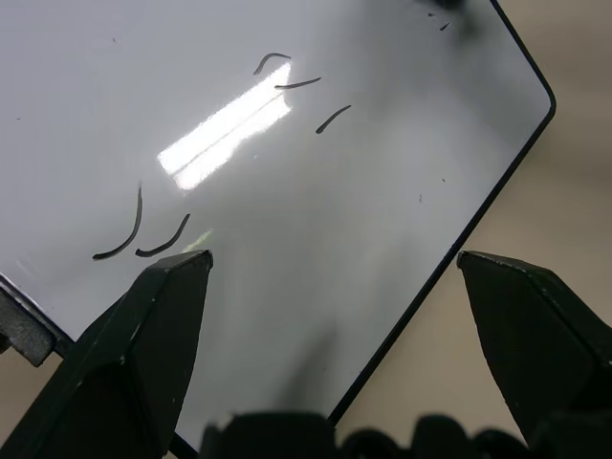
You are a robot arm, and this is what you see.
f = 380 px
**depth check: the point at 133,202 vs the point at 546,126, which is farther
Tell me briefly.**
The point at 546,126, by depth.

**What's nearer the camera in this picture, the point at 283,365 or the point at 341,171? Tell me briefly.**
It's the point at 283,365.

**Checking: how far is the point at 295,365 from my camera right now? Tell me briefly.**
It's 14.2 centimeters away.

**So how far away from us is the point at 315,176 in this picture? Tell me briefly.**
Somewhere near 16.3 centimeters.

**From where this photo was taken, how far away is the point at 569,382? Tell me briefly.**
Estimated at 6.4 centimeters.

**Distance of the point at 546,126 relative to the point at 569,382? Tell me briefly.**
I get 23.6 centimeters.

